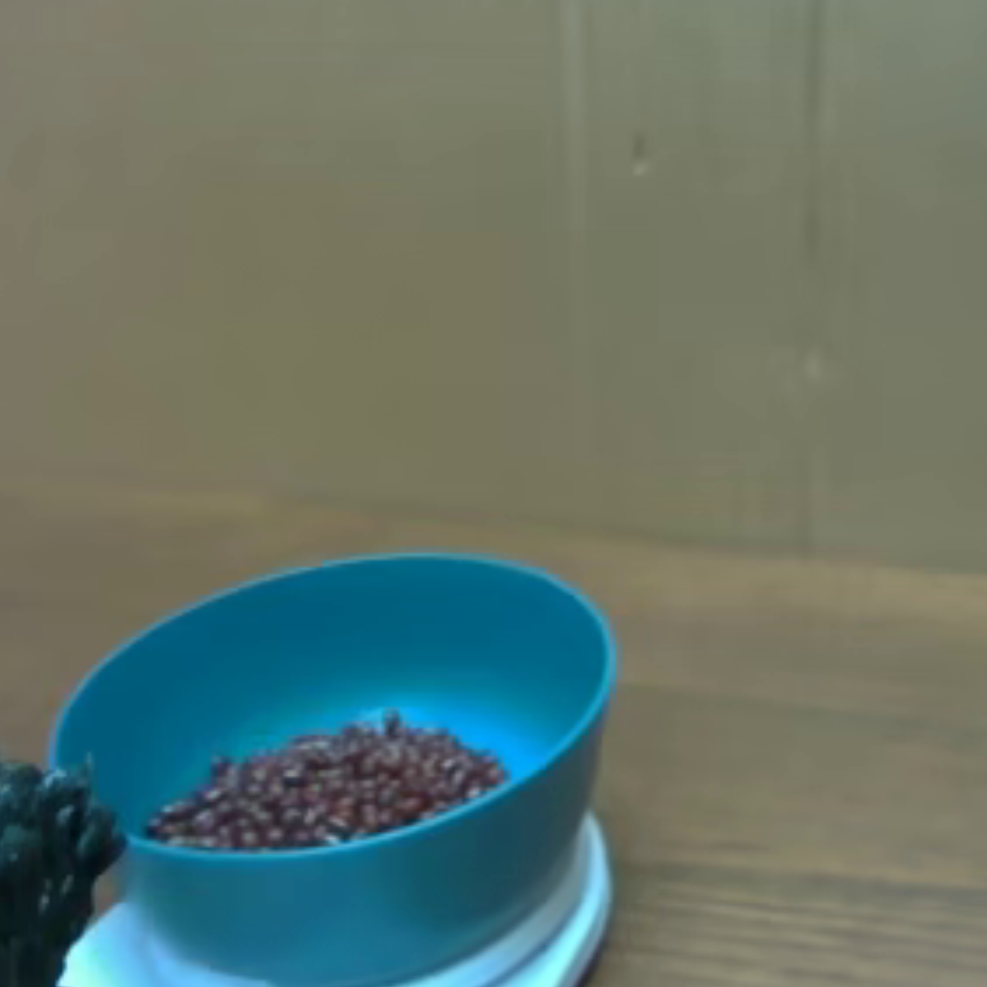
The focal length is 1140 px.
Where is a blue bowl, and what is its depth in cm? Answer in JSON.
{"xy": [460, 642], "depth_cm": 41.9}
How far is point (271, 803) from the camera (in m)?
0.356
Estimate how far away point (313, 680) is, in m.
0.418
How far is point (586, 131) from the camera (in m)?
0.633
